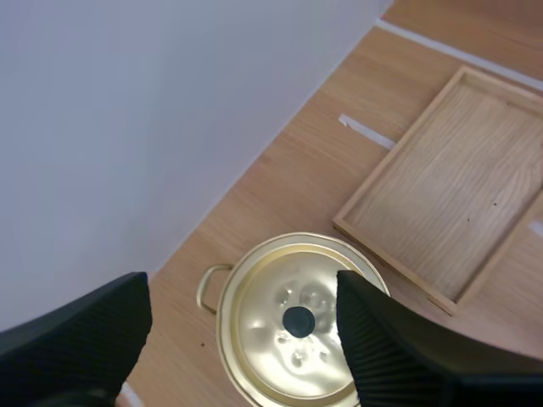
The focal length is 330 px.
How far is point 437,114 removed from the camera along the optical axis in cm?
36.4

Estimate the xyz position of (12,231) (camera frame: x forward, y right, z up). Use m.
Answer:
(0.260, -0.211, -0.023)

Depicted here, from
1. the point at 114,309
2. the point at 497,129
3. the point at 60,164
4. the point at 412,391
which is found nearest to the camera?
the point at 412,391

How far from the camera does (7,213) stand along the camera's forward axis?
0.247 metres

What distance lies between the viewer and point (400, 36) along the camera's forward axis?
40.8cm

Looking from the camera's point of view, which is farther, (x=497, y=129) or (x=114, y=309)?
(x=497, y=129)

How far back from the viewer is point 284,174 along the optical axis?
0.388 meters

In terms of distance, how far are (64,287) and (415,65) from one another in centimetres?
47.5

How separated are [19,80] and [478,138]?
0.401 meters

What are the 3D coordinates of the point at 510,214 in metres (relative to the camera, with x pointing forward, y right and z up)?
(0.325, 0.231, -0.011)

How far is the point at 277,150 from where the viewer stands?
398mm

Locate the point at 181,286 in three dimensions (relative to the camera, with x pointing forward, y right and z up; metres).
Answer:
(0.375, -0.110, -0.095)

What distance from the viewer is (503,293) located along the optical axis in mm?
313

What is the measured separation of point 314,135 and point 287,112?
48 millimetres

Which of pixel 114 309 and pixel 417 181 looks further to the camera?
pixel 417 181

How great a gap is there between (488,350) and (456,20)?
1.502ft

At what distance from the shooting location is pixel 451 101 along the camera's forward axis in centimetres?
36.6

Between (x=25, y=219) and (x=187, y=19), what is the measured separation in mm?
209

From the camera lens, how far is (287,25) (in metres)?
0.378

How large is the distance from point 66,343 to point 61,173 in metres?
0.236

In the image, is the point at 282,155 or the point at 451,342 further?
the point at 282,155

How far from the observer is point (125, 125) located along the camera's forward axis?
0.285 meters

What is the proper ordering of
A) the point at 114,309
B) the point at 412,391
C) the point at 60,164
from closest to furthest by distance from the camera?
the point at 412,391
the point at 114,309
the point at 60,164
